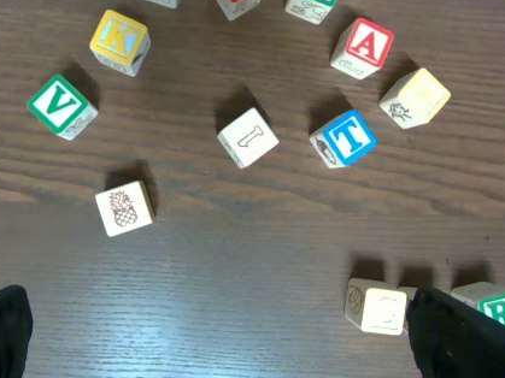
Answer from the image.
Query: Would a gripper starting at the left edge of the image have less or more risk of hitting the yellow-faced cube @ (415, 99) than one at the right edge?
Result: less
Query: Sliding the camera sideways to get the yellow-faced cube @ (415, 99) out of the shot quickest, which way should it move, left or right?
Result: left
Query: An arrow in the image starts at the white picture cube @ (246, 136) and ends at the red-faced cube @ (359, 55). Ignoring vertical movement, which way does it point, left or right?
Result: right
